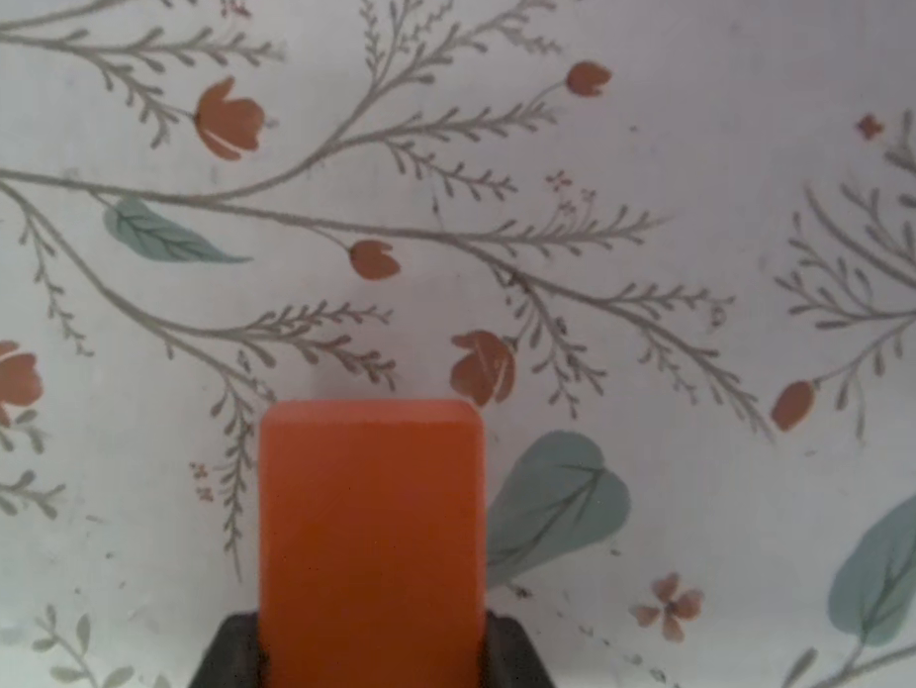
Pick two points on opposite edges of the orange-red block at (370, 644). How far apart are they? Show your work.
Actual span: about 2.8 cm
Edge pixels: (262, 644), (480, 644)
Span in pixels = 480 - 262 = 218 px
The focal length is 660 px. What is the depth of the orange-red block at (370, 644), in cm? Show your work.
Distance from the camera = focal length * actual span / span in pixels = 660 * 2.8 / 218 = 8.5 cm
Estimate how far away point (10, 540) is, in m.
0.108
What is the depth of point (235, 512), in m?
0.109
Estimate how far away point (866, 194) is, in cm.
11.1
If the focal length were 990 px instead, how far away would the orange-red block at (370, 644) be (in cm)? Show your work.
Distance from the camera = focal length * actual span / span in pixels = 990 * 2.8 / 218 = 12.7 cm
